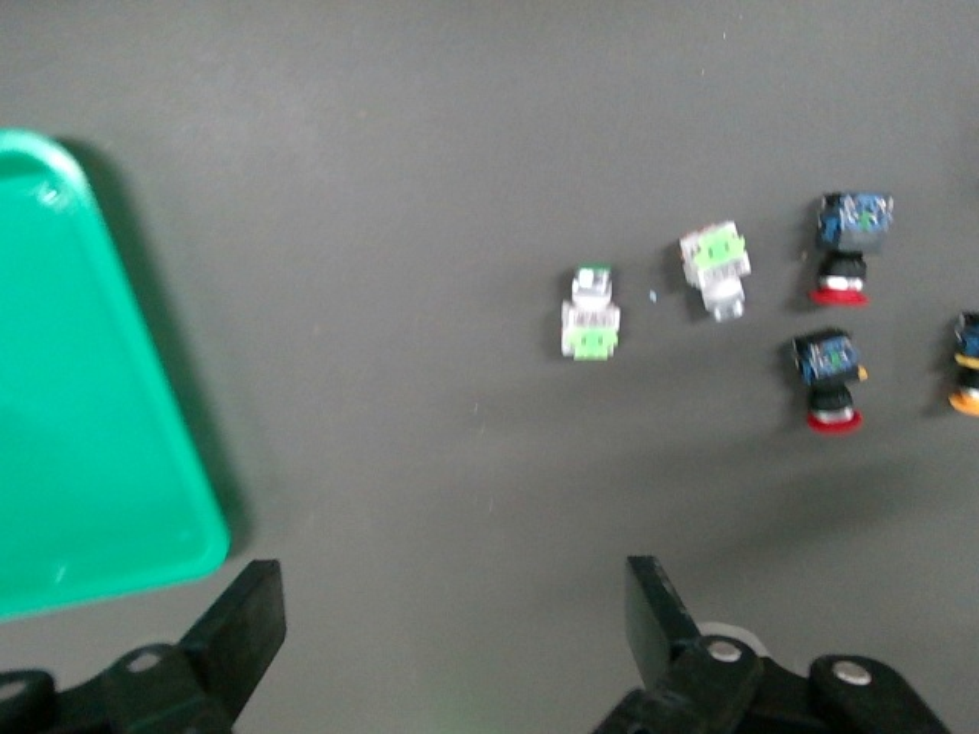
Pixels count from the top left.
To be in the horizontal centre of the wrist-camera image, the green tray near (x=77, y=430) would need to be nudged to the right.
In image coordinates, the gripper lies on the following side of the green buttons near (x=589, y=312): left.
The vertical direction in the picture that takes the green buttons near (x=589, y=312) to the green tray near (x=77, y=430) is down.
